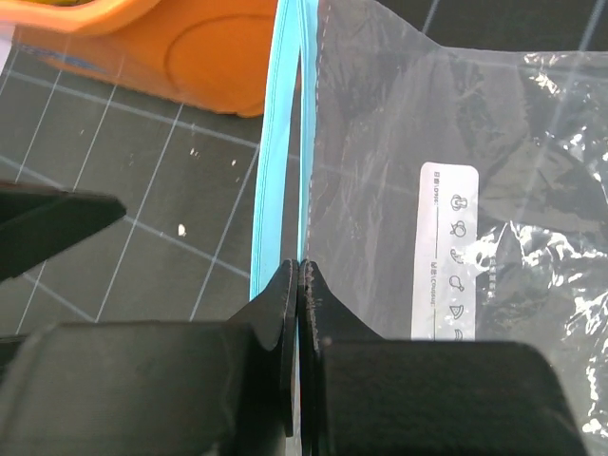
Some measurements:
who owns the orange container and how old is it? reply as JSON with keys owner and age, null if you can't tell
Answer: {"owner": null, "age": null}
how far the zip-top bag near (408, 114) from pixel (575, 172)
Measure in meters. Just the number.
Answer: 0.116
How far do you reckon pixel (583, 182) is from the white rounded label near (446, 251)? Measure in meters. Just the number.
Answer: 0.094
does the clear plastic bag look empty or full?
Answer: The part of the bag in view looks empty.
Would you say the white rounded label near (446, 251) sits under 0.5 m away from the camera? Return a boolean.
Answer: true
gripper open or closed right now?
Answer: It's closed, with the fingertips together.
